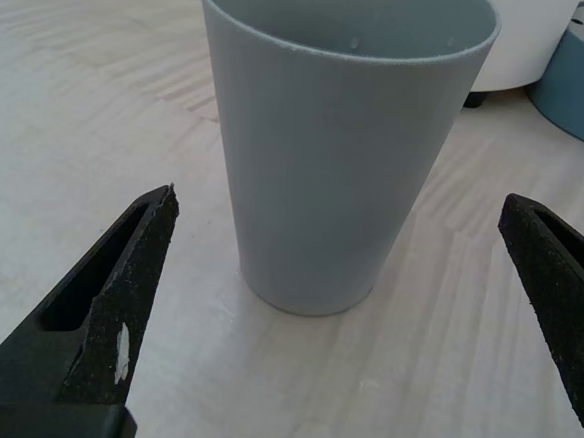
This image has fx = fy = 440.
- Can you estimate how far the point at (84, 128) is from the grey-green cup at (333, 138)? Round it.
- 0.22 m
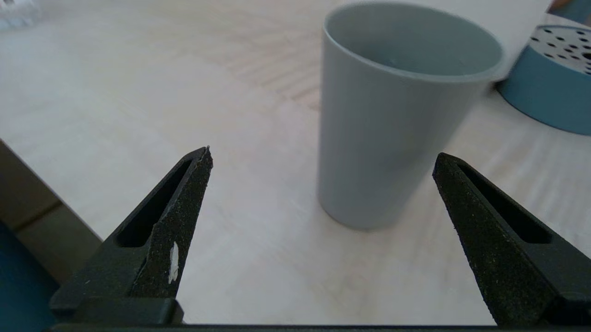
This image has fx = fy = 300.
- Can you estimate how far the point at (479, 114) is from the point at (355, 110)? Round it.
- 0.23 m
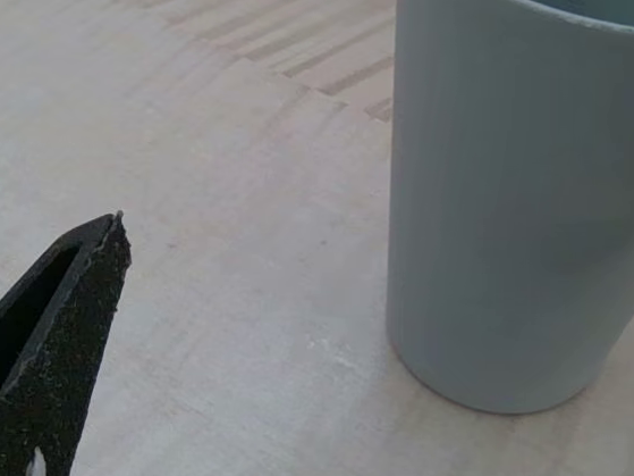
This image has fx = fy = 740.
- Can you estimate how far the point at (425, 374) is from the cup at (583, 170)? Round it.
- 0.08 m
